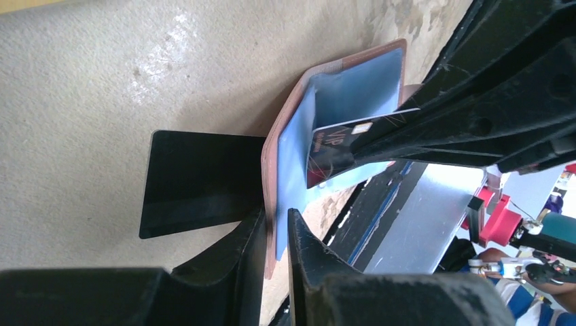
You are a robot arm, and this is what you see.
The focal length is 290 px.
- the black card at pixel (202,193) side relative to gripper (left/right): left
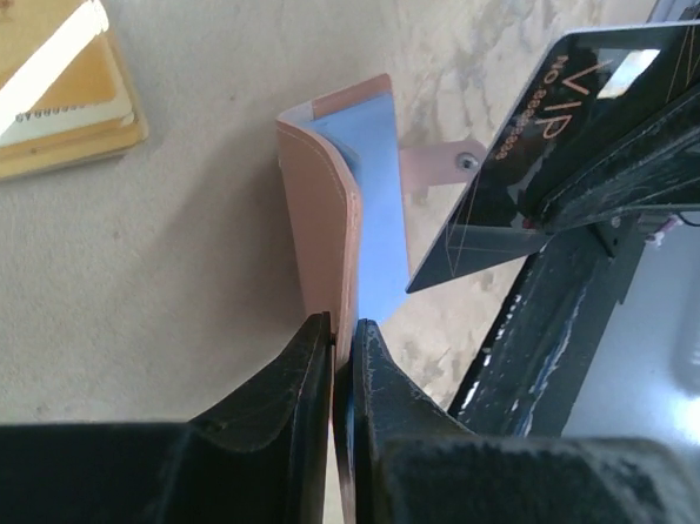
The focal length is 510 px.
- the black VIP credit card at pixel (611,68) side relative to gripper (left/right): right
